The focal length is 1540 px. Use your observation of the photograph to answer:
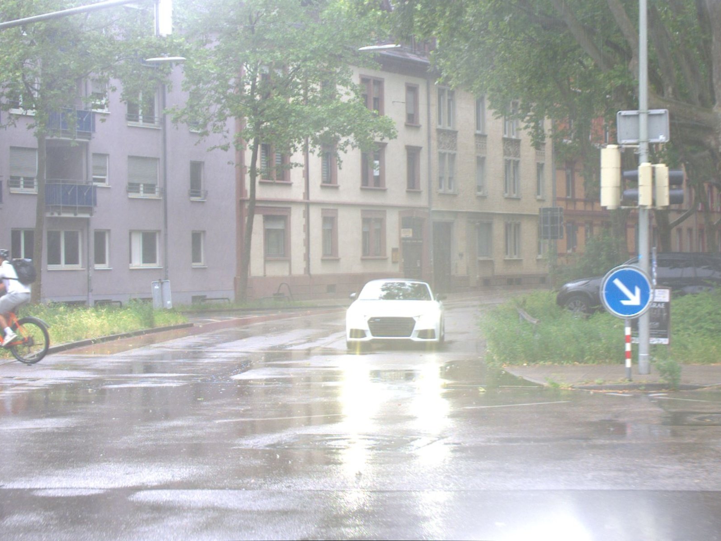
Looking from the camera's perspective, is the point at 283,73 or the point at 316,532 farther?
the point at 283,73

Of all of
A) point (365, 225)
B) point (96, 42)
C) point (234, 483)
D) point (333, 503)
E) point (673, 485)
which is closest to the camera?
point (333, 503)

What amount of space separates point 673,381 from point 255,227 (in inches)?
1837

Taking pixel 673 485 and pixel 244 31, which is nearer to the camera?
pixel 673 485

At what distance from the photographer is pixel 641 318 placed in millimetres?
19420

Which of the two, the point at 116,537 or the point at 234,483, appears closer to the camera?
the point at 116,537

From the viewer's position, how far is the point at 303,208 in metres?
67.9

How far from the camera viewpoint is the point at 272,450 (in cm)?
1274

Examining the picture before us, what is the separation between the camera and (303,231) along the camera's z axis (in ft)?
223

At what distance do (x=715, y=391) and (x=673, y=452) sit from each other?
943mm

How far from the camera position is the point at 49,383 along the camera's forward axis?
22190 millimetres

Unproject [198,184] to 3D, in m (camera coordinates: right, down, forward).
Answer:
(-6.50, -3.41, 61.88)

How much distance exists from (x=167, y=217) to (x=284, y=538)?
172 feet

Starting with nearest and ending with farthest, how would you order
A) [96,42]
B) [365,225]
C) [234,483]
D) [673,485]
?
[234,483] → [673,485] → [96,42] → [365,225]

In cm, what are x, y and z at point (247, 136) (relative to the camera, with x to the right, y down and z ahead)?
(-475, -555, 6459)

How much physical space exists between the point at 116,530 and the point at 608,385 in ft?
38.6

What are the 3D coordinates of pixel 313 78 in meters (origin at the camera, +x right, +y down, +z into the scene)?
(-1.83, -7.42, 60.10)

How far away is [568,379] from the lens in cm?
1976

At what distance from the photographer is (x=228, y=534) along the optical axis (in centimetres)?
845

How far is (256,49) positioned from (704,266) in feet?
129

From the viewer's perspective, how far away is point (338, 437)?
13.9 m

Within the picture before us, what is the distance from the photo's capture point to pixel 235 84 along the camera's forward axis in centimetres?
5536

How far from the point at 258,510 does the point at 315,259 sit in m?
59.7
